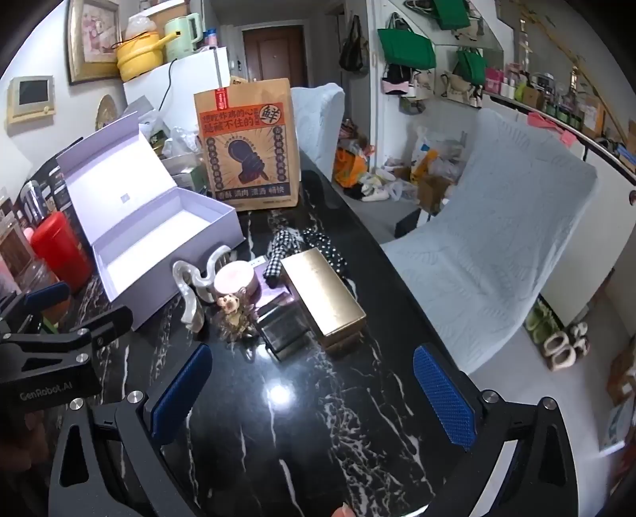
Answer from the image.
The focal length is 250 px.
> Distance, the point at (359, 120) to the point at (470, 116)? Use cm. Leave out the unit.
106
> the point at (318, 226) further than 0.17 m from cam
yes
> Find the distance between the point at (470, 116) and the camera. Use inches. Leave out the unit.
56
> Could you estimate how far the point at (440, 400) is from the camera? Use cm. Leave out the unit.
8
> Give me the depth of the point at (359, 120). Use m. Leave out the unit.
2.01
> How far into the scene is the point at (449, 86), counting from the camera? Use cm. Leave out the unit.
148
